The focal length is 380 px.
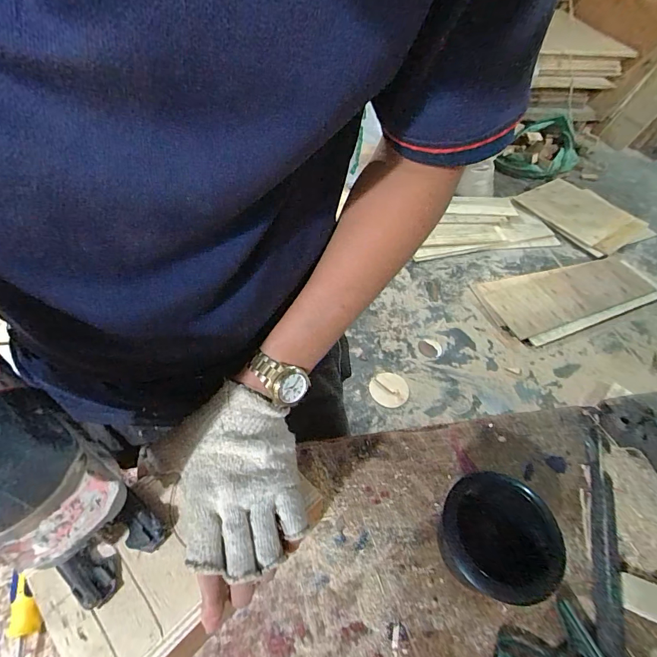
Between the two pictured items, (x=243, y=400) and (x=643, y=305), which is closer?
(x=243, y=400)

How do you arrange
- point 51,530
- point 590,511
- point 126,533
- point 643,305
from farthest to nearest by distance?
point 643,305 > point 590,511 > point 126,533 > point 51,530

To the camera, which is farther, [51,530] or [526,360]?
[526,360]

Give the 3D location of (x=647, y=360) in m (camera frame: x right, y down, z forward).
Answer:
(1.018, 0.102, 1.225)

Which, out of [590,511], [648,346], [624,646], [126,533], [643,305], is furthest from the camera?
[643,305]

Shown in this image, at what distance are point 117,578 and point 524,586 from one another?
308 millimetres

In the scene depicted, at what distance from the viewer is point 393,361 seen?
4.509 feet

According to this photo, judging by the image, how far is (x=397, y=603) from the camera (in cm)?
34.5

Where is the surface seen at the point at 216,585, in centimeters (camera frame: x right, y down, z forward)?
(-7.8, 18.0, 26.6)

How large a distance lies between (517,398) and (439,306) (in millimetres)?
467

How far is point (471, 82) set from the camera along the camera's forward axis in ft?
0.74

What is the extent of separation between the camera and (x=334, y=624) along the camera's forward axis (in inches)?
13.16

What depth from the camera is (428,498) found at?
0.41 meters

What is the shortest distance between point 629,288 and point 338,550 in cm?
157.8

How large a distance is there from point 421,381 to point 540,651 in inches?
39.72

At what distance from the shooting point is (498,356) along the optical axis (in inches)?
53.79

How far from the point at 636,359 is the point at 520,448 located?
1.16 m

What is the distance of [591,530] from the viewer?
38.0cm

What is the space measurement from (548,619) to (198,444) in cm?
34.1

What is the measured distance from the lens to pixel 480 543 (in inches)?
12.66

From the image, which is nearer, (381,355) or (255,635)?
(255,635)

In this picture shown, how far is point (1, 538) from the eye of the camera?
18.8 centimetres

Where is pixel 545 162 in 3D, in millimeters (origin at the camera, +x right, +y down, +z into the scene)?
(1343, -1027, 2384)
